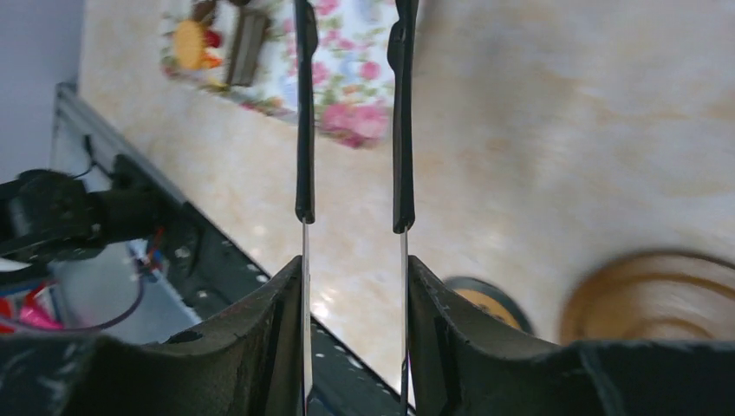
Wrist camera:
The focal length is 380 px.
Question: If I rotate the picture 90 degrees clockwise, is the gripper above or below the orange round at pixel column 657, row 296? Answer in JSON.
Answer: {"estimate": "above"}

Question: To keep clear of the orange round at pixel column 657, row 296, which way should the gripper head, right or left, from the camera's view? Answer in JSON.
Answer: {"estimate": "left"}

